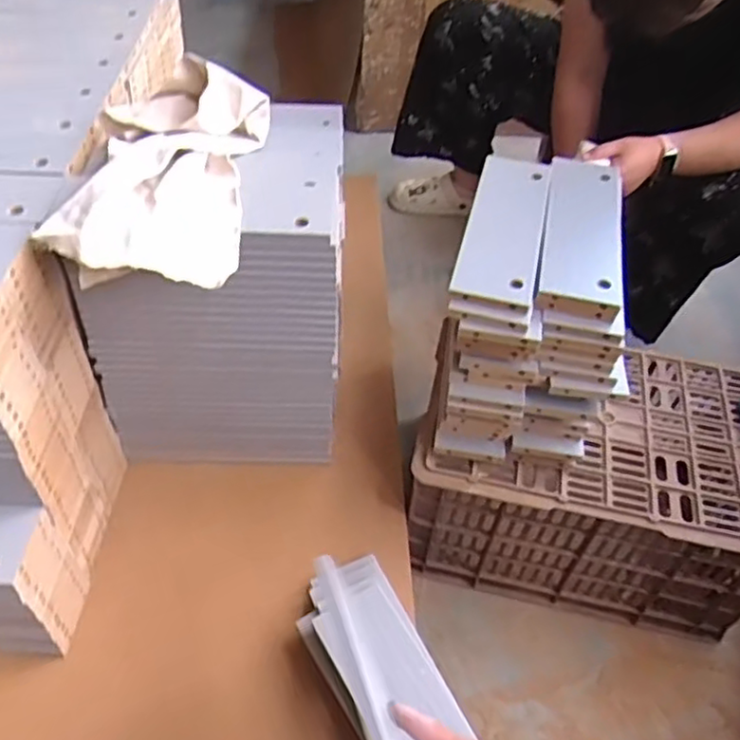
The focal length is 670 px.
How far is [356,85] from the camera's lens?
1.56 m

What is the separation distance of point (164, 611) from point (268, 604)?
113mm

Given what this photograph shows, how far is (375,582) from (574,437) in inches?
11.00

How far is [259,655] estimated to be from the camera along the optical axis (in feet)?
2.38

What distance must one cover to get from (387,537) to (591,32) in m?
0.81

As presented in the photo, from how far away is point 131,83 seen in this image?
85.4cm

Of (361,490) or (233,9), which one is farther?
(233,9)

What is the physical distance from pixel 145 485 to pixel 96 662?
0.22 meters

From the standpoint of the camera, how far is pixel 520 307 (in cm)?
66.6

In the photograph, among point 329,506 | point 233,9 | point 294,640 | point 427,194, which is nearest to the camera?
point 294,640

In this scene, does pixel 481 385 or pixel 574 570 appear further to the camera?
pixel 574 570

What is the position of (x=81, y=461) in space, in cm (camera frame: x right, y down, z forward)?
(-31.8, 10.1, 74.2)

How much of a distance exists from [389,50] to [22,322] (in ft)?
3.82

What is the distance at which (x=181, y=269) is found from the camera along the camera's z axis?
1.981 feet

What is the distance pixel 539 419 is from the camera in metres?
0.77

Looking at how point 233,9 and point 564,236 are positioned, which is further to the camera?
point 233,9

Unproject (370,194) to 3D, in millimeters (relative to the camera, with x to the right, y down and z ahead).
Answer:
(1, -306, 1178)

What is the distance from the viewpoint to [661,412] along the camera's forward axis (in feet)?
2.84

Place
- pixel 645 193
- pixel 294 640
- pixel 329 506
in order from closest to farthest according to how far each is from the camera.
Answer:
pixel 294 640, pixel 329 506, pixel 645 193

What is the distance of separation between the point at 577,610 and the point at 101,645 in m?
0.60

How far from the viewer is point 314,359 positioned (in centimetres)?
75.8

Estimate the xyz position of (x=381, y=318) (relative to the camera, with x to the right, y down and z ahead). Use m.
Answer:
(0.019, -0.081, 1.061)

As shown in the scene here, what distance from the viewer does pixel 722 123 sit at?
34.34 inches
